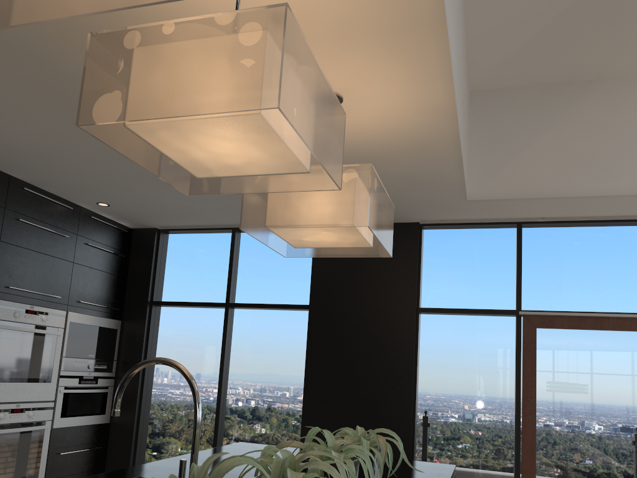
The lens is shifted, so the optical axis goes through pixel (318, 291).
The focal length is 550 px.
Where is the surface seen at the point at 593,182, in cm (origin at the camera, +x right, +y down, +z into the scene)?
(181, -72, 361)

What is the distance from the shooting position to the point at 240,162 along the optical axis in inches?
63.7

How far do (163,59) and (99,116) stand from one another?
0.70ft

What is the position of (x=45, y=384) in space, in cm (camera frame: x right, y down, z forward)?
(-210, 71, 423)

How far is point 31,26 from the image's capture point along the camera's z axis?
2.14 meters

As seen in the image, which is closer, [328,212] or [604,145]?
[328,212]

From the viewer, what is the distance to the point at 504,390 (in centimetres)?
413

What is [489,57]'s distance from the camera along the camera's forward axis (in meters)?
3.61

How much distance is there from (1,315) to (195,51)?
3268mm

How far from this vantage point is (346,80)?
7.82 ft

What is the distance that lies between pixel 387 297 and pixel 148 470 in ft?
8.82

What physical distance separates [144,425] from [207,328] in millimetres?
1051

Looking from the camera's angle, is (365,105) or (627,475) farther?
(627,475)

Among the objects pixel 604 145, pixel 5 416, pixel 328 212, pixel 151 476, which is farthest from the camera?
pixel 5 416

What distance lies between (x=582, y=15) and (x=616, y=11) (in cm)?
18

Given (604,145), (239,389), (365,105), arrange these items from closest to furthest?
(365,105) → (604,145) → (239,389)

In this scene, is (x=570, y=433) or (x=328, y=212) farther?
(x=570, y=433)

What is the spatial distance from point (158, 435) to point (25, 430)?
3.88ft

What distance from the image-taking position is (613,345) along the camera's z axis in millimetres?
3896

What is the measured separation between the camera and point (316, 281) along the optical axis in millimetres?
4608

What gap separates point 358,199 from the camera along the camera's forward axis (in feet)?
7.00

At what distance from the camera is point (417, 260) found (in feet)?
14.4

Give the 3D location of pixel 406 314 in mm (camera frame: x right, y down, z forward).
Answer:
(695, 181, 4339)
